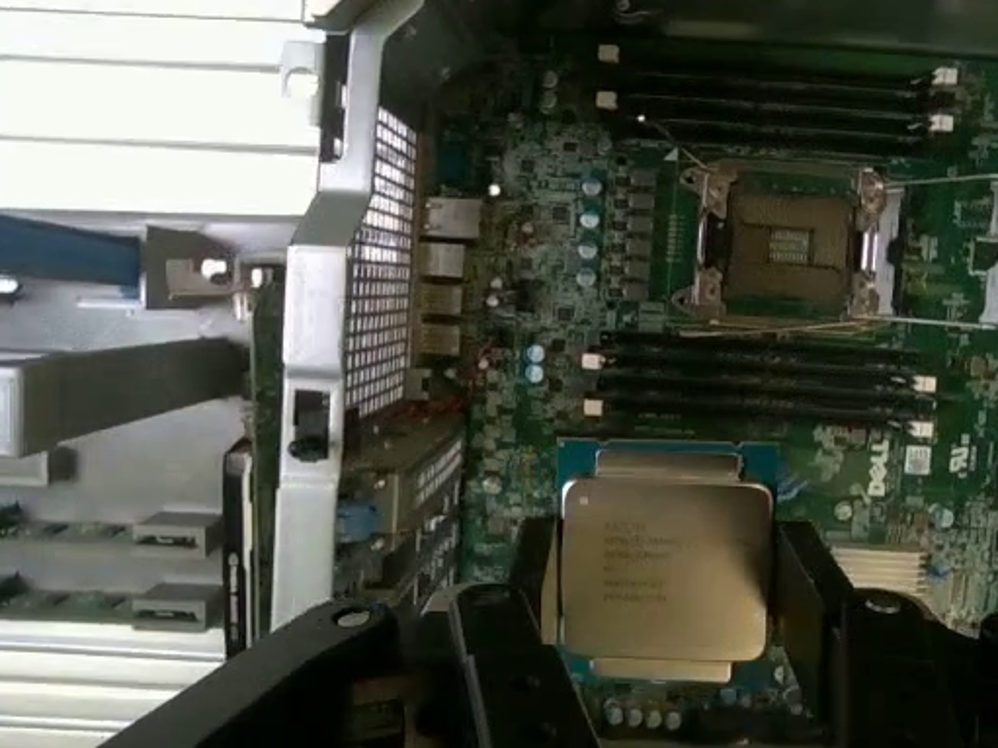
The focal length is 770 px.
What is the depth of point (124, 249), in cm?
33.3
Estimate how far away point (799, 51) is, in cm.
35.3
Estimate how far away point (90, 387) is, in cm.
27.8
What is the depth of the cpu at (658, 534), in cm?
13.8
